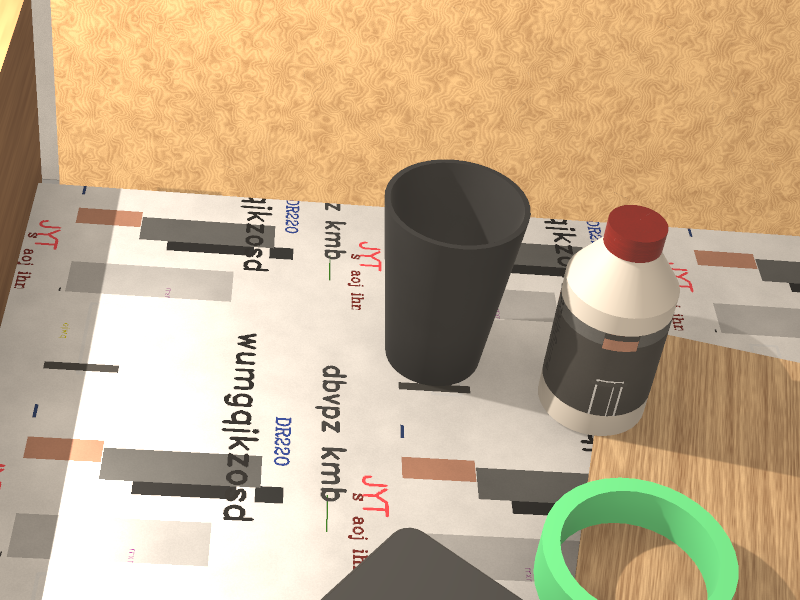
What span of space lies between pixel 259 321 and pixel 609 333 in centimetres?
20.3

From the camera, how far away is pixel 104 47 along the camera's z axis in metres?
1.048

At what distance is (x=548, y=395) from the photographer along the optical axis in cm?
78.3

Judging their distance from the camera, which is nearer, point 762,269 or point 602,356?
point 602,356

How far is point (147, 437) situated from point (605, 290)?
24.2 centimetres

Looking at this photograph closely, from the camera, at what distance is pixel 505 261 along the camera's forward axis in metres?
0.741

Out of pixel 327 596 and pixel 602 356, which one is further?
pixel 602 356

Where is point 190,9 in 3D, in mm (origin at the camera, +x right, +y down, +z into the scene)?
(-147, -204, 1030)

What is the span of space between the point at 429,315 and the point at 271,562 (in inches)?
6.00

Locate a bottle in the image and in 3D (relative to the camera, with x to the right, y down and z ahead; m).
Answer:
[610,326], at (0.105, 0.013, 0.730)

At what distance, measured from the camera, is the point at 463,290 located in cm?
74.2

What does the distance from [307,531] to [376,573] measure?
46 millimetres

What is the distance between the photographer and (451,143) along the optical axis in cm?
111.1

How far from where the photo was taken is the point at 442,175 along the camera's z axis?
77.8 centimetres

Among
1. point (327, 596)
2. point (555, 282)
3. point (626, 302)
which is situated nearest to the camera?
point (327, 596)

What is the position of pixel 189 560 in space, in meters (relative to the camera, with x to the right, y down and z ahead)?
(-0.099, 0.122, 0.689)

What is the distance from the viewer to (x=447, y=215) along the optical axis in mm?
793

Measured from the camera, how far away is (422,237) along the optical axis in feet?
2.374
